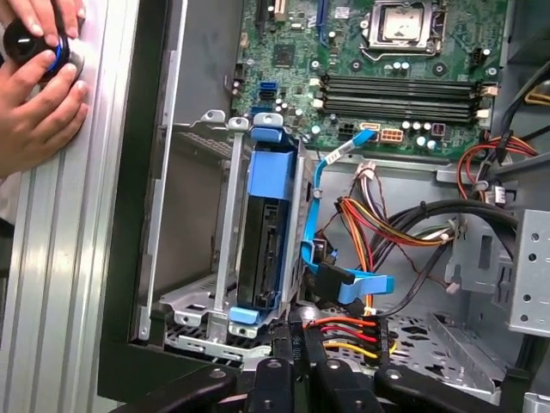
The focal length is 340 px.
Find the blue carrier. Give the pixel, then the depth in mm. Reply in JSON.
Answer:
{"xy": [257, 176], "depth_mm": 200}

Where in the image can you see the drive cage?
(225, 212)

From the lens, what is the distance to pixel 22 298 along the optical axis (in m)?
0.421

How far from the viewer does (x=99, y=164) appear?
1.324 feet

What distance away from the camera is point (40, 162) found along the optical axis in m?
0.415

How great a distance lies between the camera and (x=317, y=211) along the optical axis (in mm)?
277

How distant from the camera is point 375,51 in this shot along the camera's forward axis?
324 mm

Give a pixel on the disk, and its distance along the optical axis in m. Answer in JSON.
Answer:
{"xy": [265, 231], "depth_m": 0.203}

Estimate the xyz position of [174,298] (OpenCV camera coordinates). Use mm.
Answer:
(-66, 58, 222)

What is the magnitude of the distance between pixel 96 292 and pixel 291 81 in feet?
1.076

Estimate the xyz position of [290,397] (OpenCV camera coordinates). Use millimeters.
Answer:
(4, 51, 92)

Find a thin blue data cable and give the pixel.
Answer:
(326, 158)

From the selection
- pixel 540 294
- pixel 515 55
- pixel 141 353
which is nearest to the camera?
pixel 540 294

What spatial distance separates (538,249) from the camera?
16.6 cm

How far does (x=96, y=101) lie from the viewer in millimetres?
407

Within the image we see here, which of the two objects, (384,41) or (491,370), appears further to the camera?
(384,41)

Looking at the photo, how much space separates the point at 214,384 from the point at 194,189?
0.711 ft

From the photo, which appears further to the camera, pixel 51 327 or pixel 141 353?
pixel 51 327

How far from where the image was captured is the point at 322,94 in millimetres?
317

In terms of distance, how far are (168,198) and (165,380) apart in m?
0.122

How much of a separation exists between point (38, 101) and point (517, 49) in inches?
18.78
